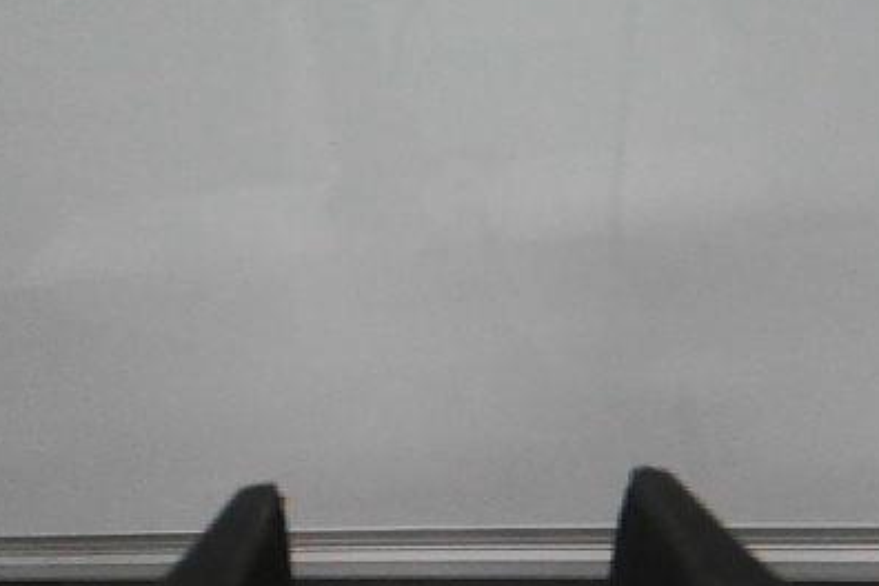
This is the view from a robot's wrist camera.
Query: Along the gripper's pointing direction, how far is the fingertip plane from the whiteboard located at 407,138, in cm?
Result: roughly 18.0cm
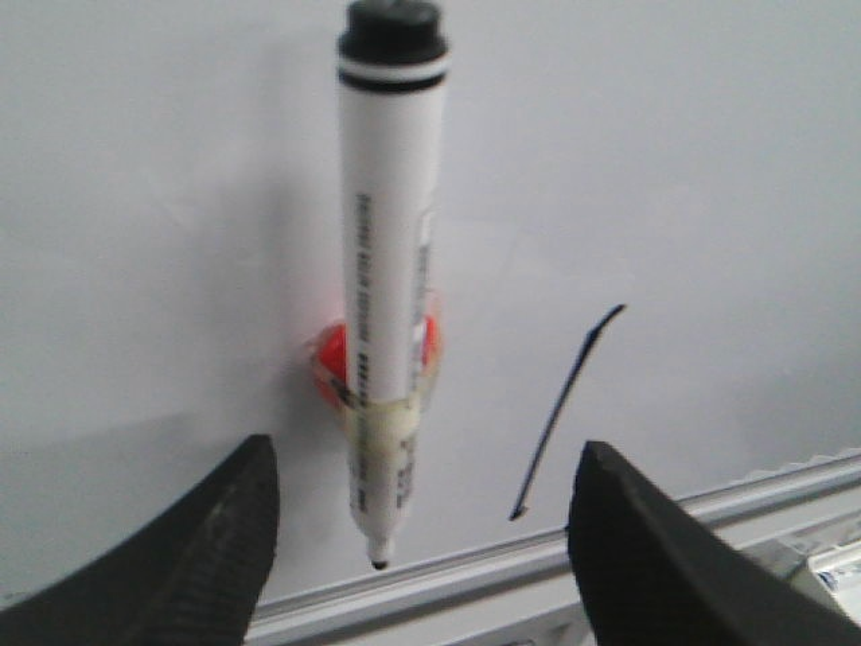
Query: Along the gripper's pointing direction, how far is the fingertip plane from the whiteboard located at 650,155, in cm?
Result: roughly 5.5cm
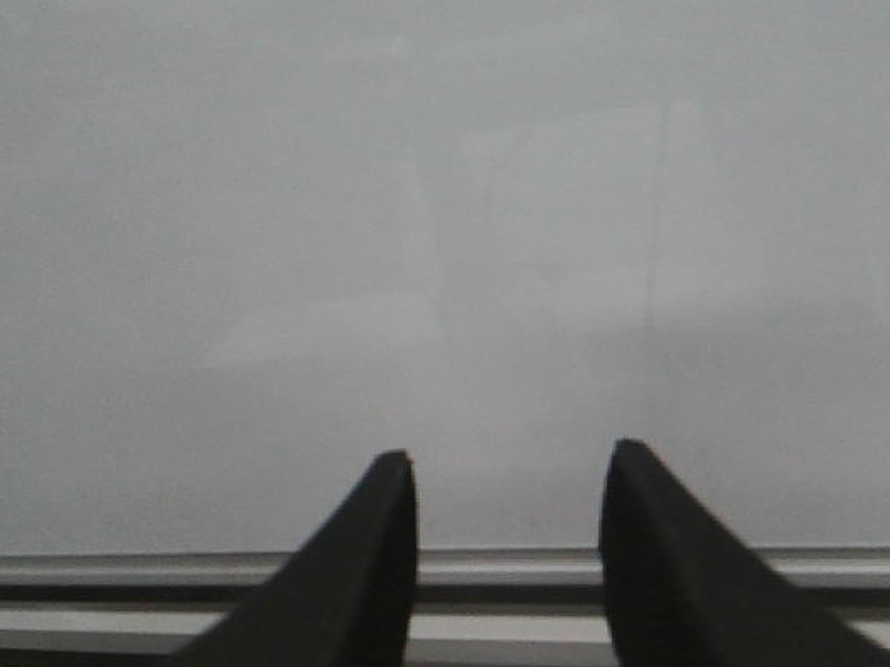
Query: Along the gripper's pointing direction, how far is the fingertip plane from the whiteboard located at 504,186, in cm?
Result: roughly 17.9cm
